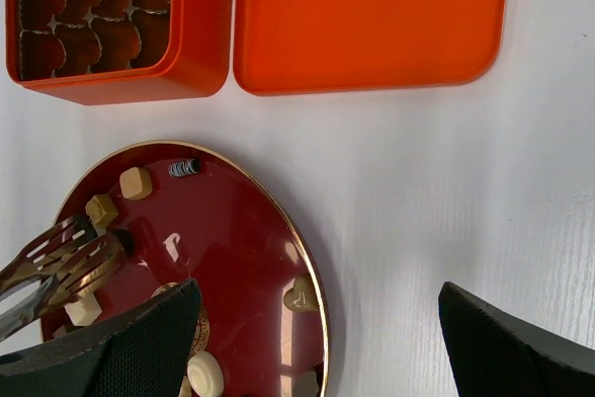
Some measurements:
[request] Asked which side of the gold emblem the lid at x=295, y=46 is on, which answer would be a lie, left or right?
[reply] left
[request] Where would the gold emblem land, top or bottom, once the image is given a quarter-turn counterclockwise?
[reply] bottom
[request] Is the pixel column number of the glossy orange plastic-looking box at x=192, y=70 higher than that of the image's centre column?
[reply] no
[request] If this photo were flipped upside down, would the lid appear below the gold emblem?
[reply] yes
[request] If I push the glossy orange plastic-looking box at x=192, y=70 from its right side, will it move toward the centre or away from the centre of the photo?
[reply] away from the centre
